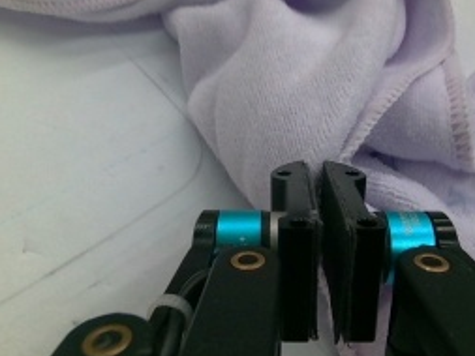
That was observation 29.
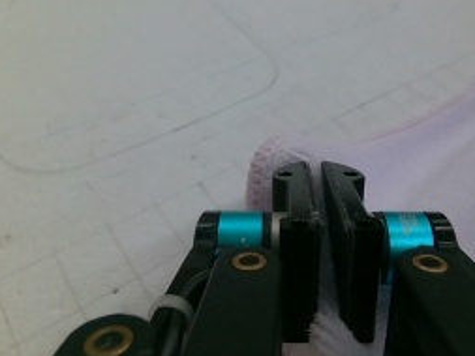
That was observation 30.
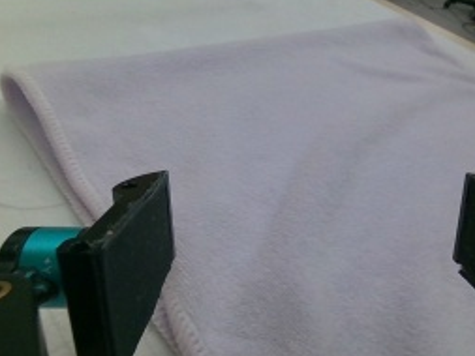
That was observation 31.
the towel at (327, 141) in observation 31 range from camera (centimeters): 24.0
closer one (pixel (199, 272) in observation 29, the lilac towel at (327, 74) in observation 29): pixel (199, 272) in observation 29
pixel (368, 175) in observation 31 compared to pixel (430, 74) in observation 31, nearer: pixel (368, 175) in observation 31
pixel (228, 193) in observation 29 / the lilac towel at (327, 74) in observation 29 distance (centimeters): 6.3
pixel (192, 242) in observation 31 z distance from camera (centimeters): 16.7
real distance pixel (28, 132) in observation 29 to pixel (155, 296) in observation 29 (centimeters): 8.2
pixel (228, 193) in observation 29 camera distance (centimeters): 15.7
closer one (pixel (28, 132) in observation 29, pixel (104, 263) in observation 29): pixel (104, 263) in observation 29
